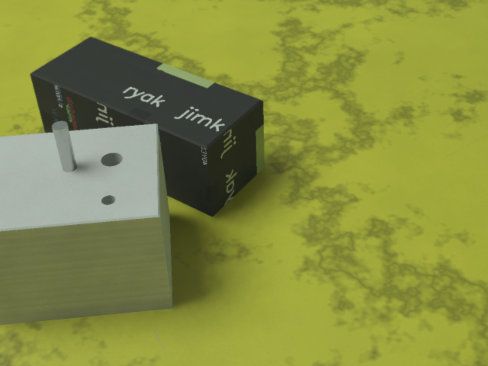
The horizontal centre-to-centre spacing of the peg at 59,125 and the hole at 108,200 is 2.4 cm.
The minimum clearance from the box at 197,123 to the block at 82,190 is 0.7 cm.
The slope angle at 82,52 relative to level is 0 deg.
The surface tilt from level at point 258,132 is 90 deg.
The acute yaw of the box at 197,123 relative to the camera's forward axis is 53 deg.
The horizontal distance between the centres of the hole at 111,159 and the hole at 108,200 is 2.1 cm.
